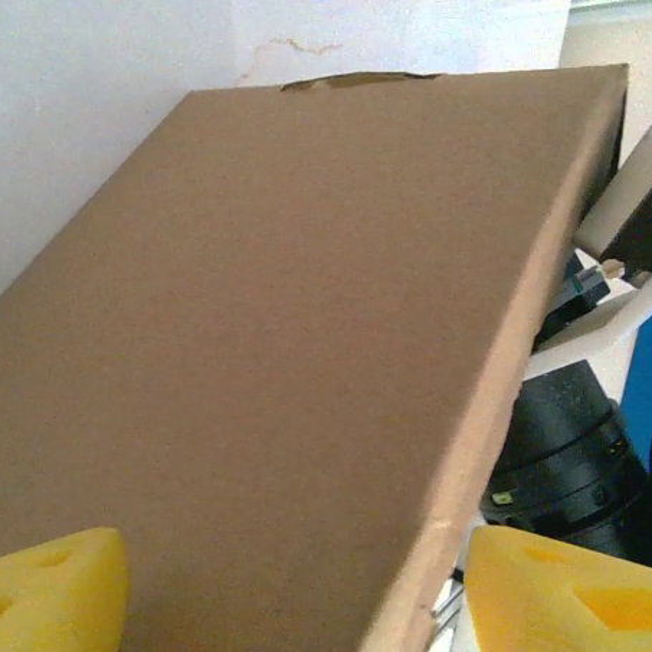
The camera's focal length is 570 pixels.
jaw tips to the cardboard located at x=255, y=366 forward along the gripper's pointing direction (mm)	40
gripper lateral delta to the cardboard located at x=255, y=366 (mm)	9 to the left
